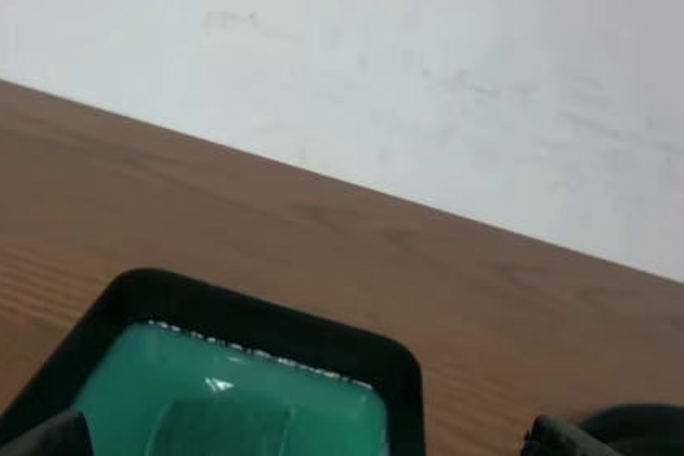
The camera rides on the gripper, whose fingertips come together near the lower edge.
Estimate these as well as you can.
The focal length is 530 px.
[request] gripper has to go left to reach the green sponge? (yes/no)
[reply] Yes
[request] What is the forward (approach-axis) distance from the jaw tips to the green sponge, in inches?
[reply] Looking down the gripper's axis, the fingertips are behind the green sponge by 4.7 inches.
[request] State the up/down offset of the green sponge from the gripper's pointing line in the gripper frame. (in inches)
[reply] From the hand camera's perspective, the green sponge is offset from the gripper centerline by 4.9 inches down.
